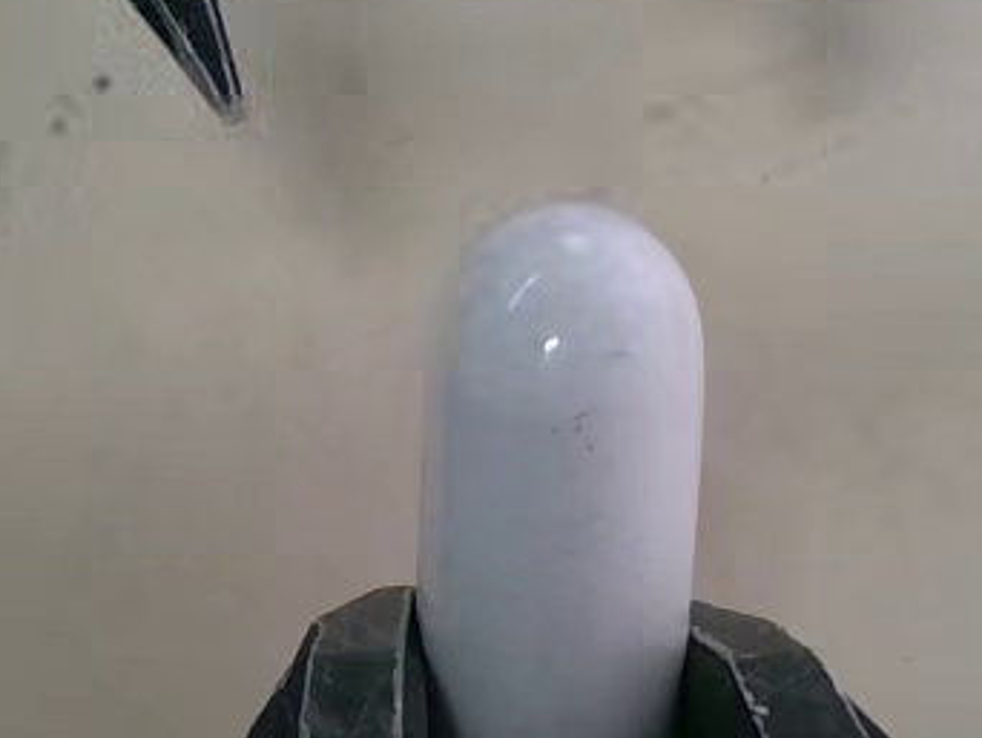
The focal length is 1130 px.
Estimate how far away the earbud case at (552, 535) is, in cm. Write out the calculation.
Actual span ≈ 2.0 cm
Endpoints: (419, 526), (694, 545)
Span in pixels = √((694 - 419)² + (545 - 526)²) = 276 px
Depth = focal length × actual span / span in pixels = 1130 × 2.0 / 276 = 8.2 cm
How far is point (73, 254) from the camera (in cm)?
15.7
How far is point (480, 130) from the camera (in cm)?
16.0
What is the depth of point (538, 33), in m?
0.16
